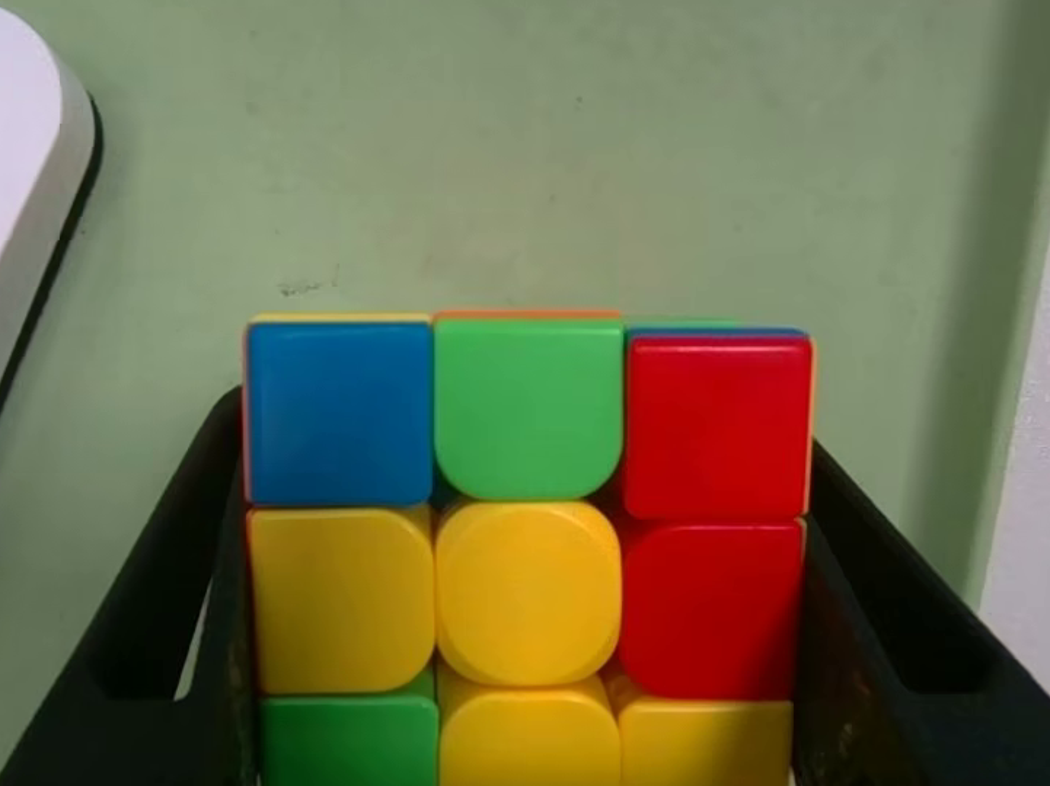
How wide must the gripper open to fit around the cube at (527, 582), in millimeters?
20 millimeters
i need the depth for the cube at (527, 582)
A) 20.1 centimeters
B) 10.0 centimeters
B)
